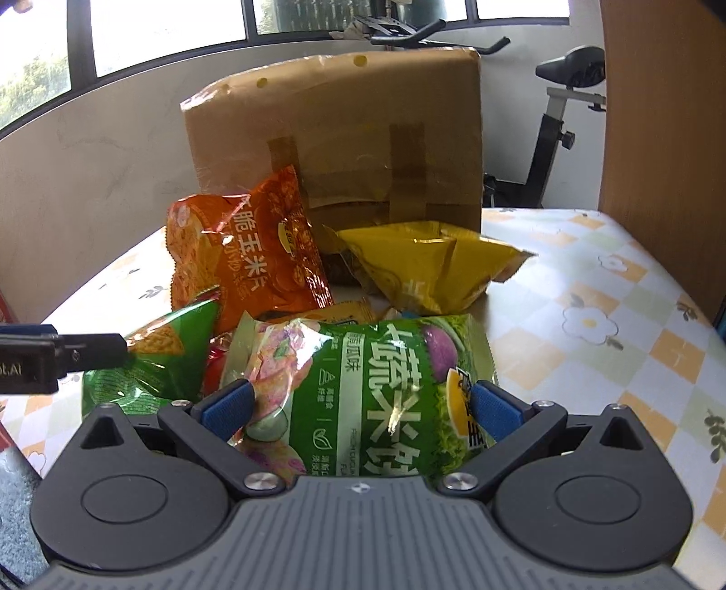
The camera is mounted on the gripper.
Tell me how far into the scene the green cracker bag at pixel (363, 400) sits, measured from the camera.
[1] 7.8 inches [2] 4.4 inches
[2] 4.4 inches
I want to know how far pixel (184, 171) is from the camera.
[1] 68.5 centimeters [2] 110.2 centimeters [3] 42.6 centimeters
[2] 110.2 centimeters
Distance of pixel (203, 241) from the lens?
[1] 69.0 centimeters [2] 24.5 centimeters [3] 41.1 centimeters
[2] 24.5 centimeters
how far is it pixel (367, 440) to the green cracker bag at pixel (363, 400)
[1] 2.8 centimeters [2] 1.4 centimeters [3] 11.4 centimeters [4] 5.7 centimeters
[2] 1.4 centimeters
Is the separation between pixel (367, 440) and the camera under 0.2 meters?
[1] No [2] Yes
[2] Yes
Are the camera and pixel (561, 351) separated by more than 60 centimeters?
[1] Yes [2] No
[2] No
